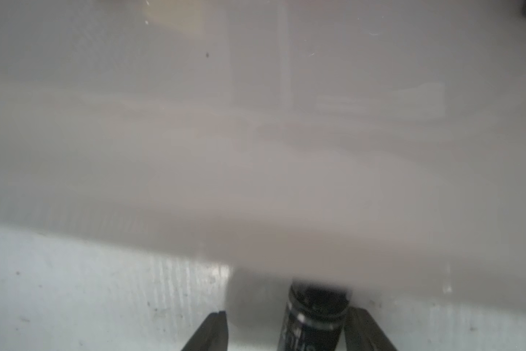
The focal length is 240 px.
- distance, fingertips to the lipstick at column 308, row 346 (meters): 0.013
